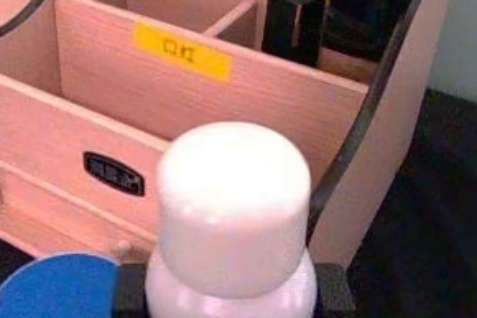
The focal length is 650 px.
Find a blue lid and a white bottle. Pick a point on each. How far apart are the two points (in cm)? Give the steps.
Blue lid: at (63, 290), depth ≈ 22.5 cm
White bottle: at (231, 282), depth ≈ 13.3 cm
Gap across the image ≈ 6.2 cm
Depth gap = 22.5 − 13.3 = 9.2 cm
Distance = √(gap across the image² + depth gap²) = √(6.2² + 9.2²) = 11.1 cm
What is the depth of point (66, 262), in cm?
23.7
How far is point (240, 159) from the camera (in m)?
0.14
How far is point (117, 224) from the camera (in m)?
0.27
